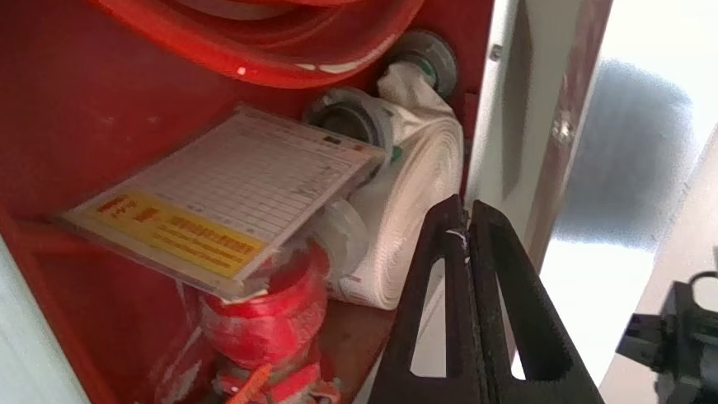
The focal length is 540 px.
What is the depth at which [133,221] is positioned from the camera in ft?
1.188

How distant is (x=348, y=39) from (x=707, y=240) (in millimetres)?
609

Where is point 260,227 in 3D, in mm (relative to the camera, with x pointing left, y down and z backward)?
(63, 17, -357)

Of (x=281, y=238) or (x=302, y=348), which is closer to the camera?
(x=281, y=238)

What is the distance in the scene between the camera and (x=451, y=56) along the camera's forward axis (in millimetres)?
720

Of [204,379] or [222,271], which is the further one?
[204,379]

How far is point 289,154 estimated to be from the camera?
0.430 metres

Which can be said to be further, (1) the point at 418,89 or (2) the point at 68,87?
(1) the point at 418,89

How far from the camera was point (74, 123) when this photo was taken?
1.186ft

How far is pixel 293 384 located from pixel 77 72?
0.947ft

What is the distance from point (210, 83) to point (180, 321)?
208mm

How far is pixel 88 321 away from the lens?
0.400 m

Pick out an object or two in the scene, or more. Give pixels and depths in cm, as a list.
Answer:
- white rolled hose (409, 209): 61.3 cm
- red valve (265, 326): 41.6 cm

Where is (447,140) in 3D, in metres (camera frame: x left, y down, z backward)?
(-0.113, -0.078, -0.680)

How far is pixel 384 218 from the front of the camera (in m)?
0.564

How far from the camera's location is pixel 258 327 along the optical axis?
41.6 cm

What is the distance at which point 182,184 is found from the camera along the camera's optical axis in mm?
395

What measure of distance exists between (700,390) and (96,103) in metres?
0.463
